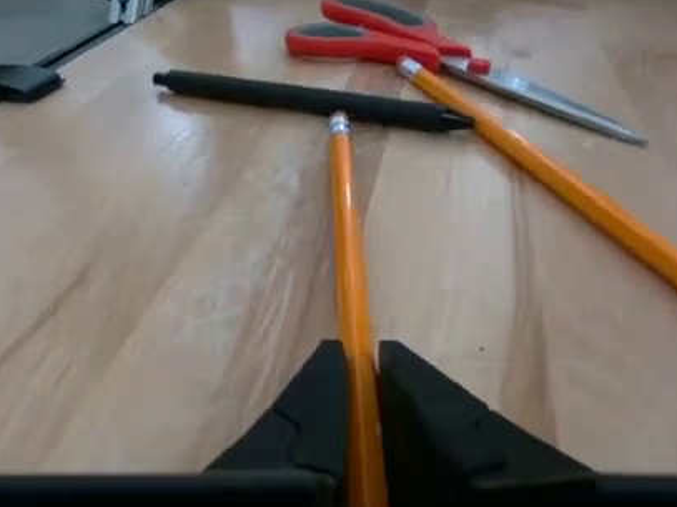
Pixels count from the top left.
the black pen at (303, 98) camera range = 220 millimeters
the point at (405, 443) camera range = 78 millimeters
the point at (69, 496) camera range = 33 millimeters
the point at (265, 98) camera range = 226 millimeters
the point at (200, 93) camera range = 234 millimeters
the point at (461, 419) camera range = 72 millimeters
